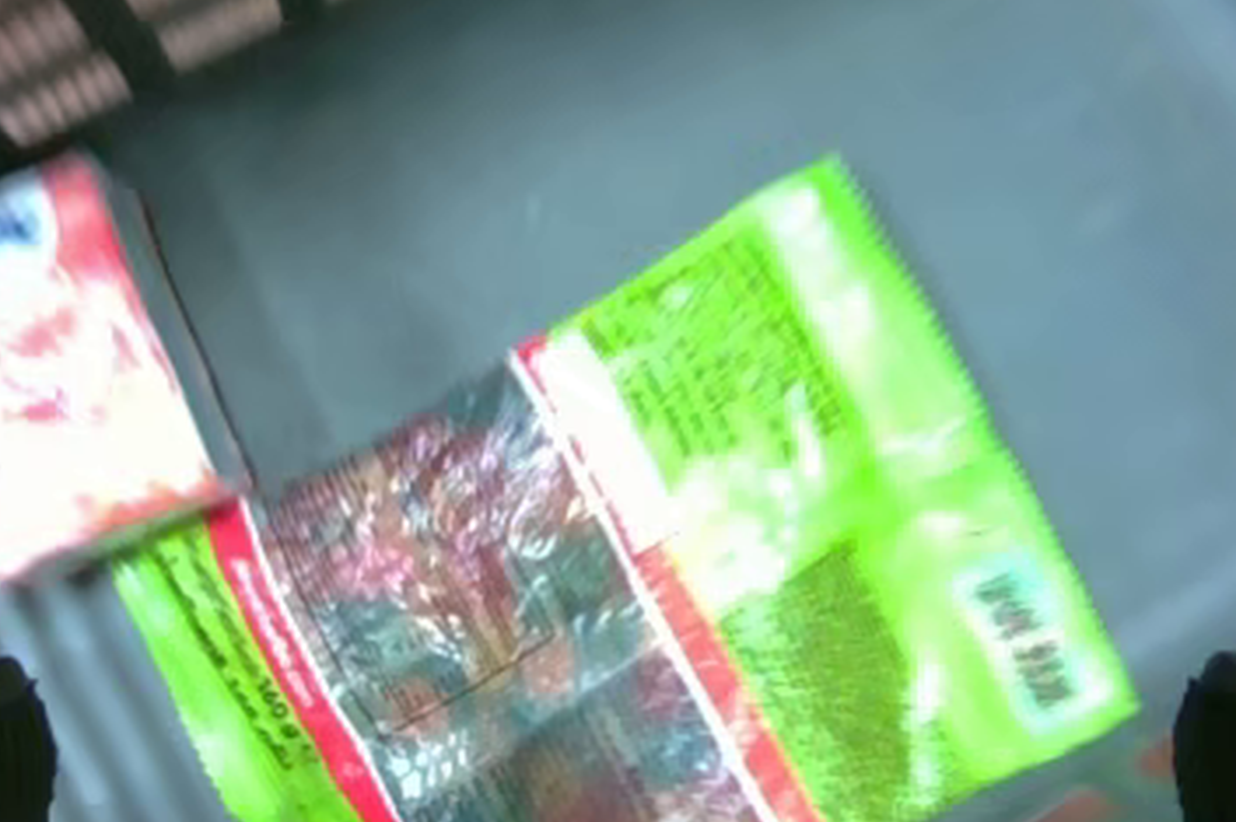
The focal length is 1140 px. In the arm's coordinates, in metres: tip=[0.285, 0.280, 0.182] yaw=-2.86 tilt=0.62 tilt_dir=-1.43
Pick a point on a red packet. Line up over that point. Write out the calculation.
Red packet: pixel (68, 438)
Spot straight below the gripper: (542, 590)
Gap right in the image ≈ -0.094 m
Gap up in the image ≈ 0.029 m
Image right, in the arm's axes = (cos(yaw), sin(yaw)) = (cos(-2.86), sin(-2.86)) = (-0.961, -0.278)
Image up, in the arm's axes = (-sin(yaw), cos(yaw)) = (0.278, -0.961)
Move = gap right * image right + gap up * image up = -0.094 * (-0.961, -0.278) + 0.029 * (0.278, -0.961) = (0.098, -0.002) m
Goal = tip + move = (0.285, 0.280) + (0.098, -0.002) = (0.383, 0.278) m
Length of the move = sqrt(0.098^2 + (-0.002)^2) = 0.098 m
Lined up before moving (within 0.02 m)? 0.098 >= 0.02, so no
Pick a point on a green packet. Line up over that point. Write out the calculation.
Green packet: pixel (603, 652)
Spot straight below the gripper: (542, 590)
Gap right in the image ≈ 0.013 m
Gap up in the image ≈ -0.012 m
Image right, in the arm's axes = (cos(yaw), sin(yaw)) = (cos(-2.86), sin(-2.86)) = (-0.961, -0.278)
Image up, in the arm's axes = (-sin(yaw), cos(yaw)) = (0.278, -0.961)
Move = gap right * image right + gap up * image up = 0.013 * (-0.961, -0.278) + (-0.012) * (0.278, -0.961) = (-0.016, 0.008) m
Goal = tip + move = (0.285, 0.280) + (-0.016, 0.008) = (0.269, 0.288) m
Length of the move = sqrt((-0.016)^2 + 0.008^2) = 0.018 m
Lined up before moving (within 0.02 m)? 0.018 < 0.02, so yes
